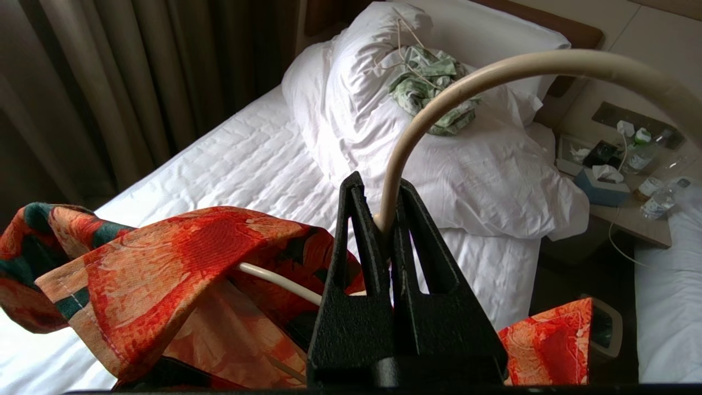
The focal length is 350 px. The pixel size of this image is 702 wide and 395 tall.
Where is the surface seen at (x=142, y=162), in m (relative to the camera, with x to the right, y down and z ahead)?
(-1.006, -0.177, 1.694)

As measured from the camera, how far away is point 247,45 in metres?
1.94

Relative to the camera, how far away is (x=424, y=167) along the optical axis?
1004 mm

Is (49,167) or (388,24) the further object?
(49,167)

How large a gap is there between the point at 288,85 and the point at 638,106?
4.763 ft

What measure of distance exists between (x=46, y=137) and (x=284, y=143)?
107.9 cm

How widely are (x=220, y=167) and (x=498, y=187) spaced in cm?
86.2

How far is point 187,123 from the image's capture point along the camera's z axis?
1775 millimetres

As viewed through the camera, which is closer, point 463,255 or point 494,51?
point 463,255

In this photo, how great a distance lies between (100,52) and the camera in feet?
4.51

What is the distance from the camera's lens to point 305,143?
1282 millimetres

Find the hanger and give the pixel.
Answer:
(494, 77)

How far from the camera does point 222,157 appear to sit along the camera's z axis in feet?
3.86

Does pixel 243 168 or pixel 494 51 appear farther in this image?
pixel 494 51

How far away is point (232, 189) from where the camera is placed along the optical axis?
43.20 inches

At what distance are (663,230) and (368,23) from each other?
136.8cm

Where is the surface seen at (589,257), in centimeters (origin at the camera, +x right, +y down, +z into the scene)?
(112.0, 27.0, 164.5)

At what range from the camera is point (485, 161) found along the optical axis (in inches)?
39.83
